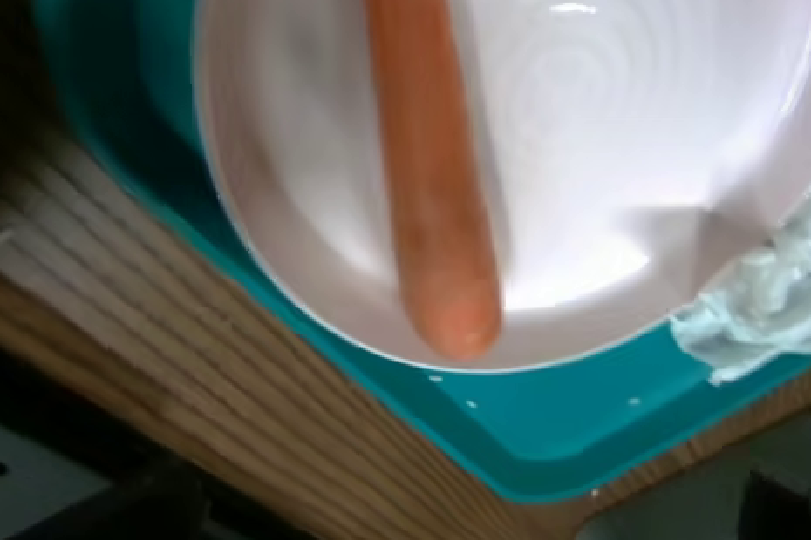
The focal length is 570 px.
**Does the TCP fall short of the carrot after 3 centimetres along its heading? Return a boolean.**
True

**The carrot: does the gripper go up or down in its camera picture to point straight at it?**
Up

